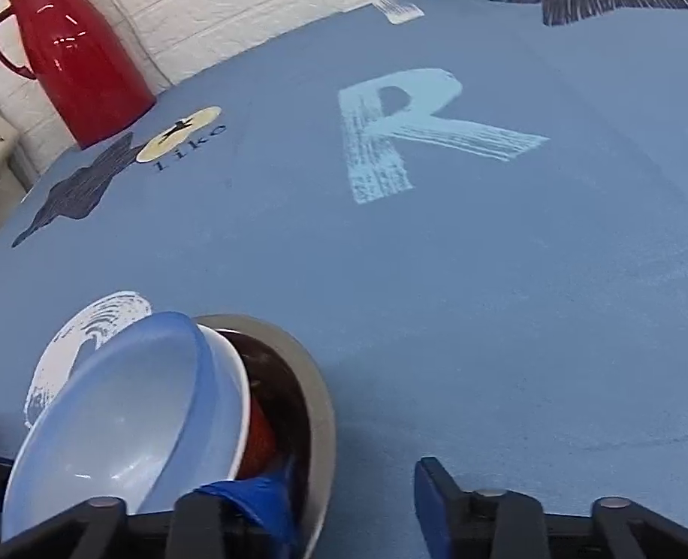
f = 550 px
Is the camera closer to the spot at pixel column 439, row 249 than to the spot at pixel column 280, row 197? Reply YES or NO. YES
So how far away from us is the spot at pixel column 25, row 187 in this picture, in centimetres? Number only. 90.0
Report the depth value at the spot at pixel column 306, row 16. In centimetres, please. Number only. 77.2
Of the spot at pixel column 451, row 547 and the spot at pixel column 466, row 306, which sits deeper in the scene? spot at pixel column 466, row 306
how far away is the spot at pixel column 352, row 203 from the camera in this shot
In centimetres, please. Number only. 31.9
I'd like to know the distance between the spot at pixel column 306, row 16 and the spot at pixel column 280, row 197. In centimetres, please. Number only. 53.4
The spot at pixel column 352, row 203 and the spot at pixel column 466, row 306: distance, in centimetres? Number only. 11.8
